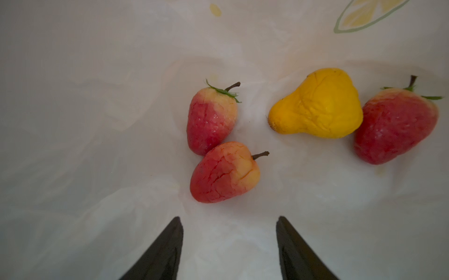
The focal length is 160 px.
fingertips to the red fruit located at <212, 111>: 3.9 inches.
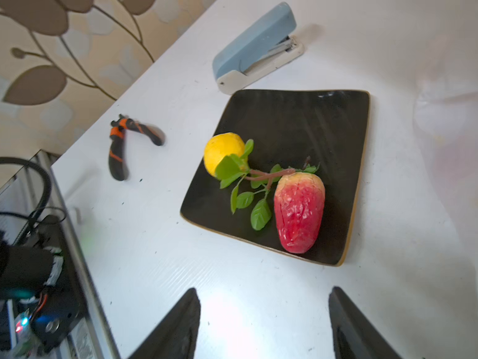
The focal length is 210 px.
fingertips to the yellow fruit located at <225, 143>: 6.9 inches.
